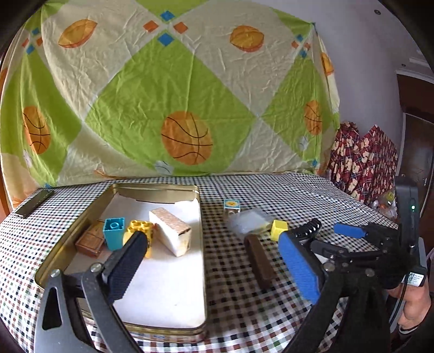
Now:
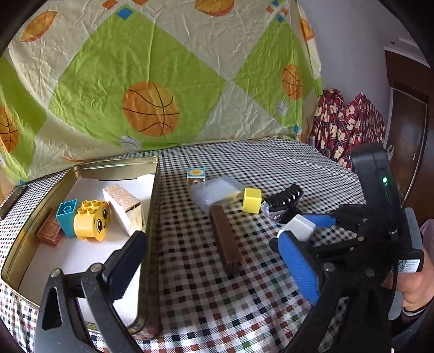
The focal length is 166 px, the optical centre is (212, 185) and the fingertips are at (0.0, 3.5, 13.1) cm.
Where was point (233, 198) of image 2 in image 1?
[263, 228]
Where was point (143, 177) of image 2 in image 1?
[181, 203]
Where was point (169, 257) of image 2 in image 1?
[213, 275]
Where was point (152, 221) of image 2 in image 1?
[203, 245]
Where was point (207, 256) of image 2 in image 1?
[244, 275]
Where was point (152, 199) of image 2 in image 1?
[202, 227]
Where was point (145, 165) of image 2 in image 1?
[183, 192]
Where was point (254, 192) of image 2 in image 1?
[282, 224]
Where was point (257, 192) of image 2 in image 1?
[284, 224]
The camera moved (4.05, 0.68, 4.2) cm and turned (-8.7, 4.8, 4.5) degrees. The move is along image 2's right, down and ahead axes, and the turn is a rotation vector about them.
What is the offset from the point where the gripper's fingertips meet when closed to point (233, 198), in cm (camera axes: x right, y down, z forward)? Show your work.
In image 1: (263, 228)
Lens distortion: too large to triangulate
Estimated depth ≈ 25.6 cm
Right of the camera ≈ 3.4 cm
Down from the camera ≈ 1.9 cm
Offset = (right, down, depth) - fingertips = (3.4, 1.9, 25.6) - (0.0, 3.5, 13.1) = (3.4, -1.6, 12.5) cm
Would the fingertips close on that exact spot? no
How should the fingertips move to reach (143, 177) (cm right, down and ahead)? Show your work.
In image 1: (181, 203)
Lens distortion: too large to triangulate
Estimated depth ≈ 30.9 cm
Right of the camera ≈ -13.5 cm
Down from the camera ≈ -1.7 cm
Offset = (right, down, depth) - fingertips = (-13.5, -1.7, 30.9) - (0.0, 3.5, 13.1) = (-13.5, -5.2, 17.8) cm
Would the fingertips close on that exact spot? no
